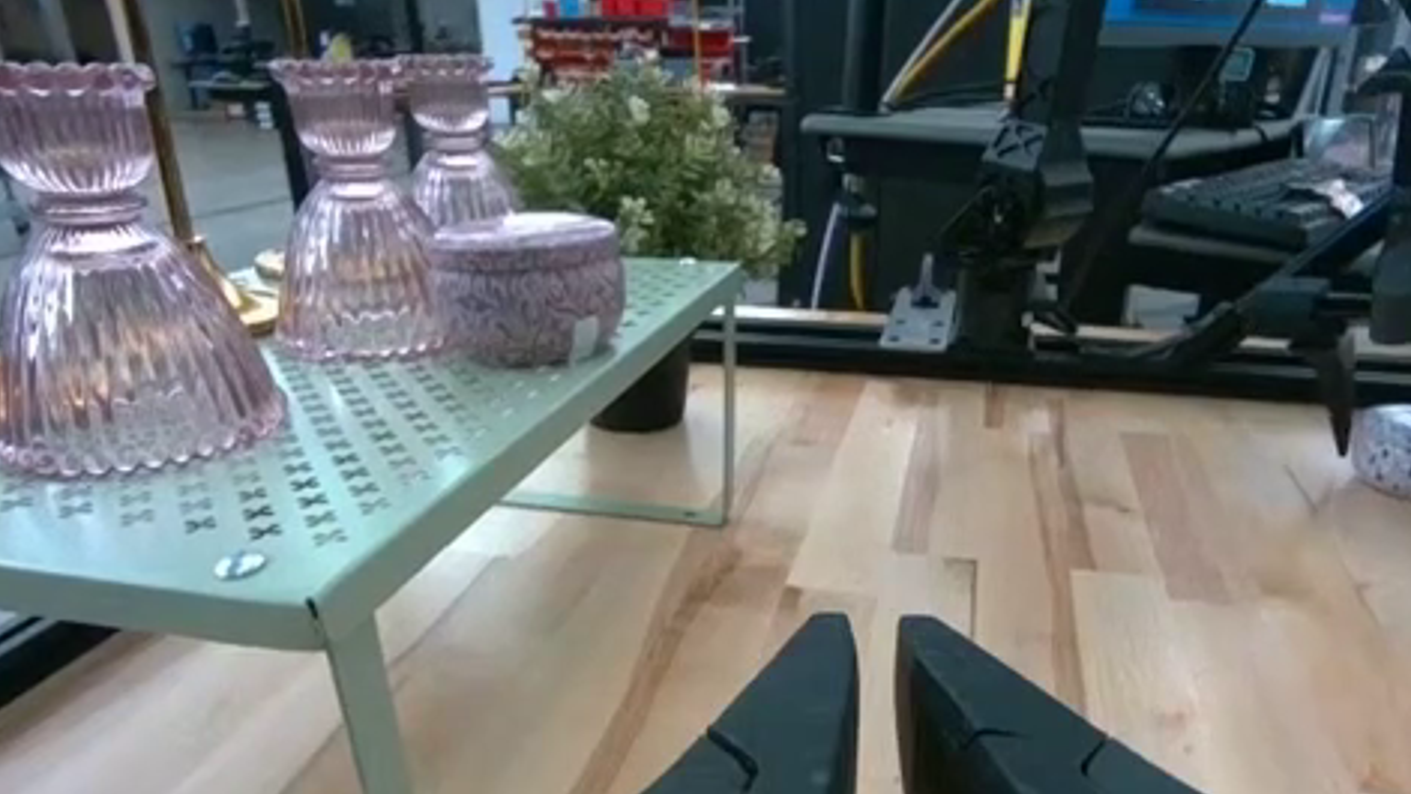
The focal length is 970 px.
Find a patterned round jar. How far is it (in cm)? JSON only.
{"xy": [525, 265], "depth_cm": 31.5}
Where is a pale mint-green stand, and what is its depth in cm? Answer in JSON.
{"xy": [253, 549], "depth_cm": 20.1}
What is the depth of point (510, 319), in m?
0.320
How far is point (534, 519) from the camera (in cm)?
49.9
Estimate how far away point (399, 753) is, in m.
0.210
